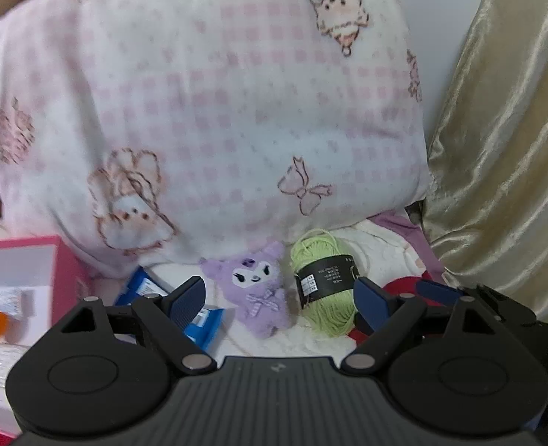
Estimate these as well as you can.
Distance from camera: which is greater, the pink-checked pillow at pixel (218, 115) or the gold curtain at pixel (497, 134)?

gold curtain

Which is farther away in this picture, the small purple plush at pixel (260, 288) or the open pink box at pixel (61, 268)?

small purple plush

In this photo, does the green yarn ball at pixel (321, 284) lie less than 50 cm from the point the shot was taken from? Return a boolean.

true

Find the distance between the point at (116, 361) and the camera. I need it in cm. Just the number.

6.2

